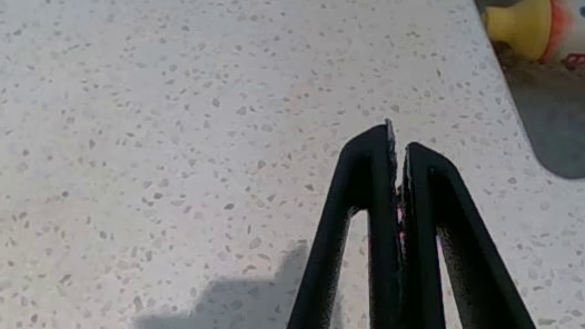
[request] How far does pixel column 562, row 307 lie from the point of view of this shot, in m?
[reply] 0.275m
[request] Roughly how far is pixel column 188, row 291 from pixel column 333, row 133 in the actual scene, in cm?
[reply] 9.1cm
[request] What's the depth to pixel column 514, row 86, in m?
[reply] 0.615m
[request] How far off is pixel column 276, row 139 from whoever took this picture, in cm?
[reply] 30.8cm
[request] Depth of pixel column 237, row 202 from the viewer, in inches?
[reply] 11.5in
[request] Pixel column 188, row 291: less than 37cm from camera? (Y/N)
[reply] Y
